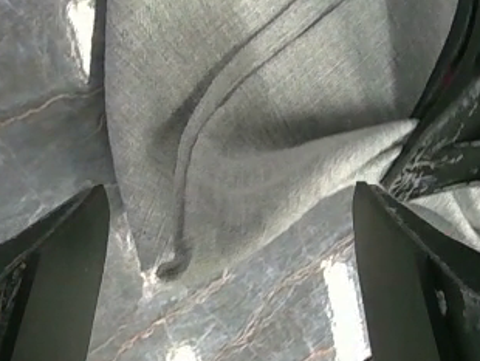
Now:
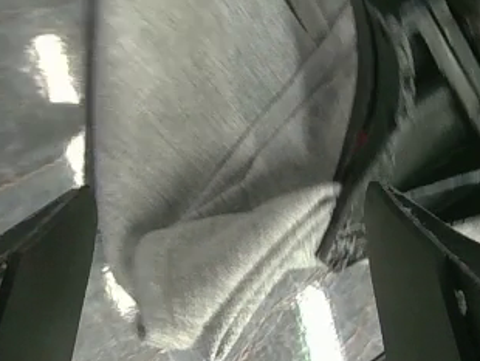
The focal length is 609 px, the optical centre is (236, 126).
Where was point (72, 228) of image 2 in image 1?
on the gripper
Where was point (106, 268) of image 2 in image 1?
hidden
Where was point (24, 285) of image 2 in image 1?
on the gripper
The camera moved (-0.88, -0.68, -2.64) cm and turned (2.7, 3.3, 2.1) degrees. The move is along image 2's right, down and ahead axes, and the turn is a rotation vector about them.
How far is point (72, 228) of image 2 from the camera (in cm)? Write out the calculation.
Same point in image 1: it moves with the camera, so can't triangulate
Depth by eye ≈ 12.9 cm
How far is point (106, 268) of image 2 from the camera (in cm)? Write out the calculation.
Same point in image 1: hidden, so can't triangulate
Depth by eye ≈ 22.4 cm
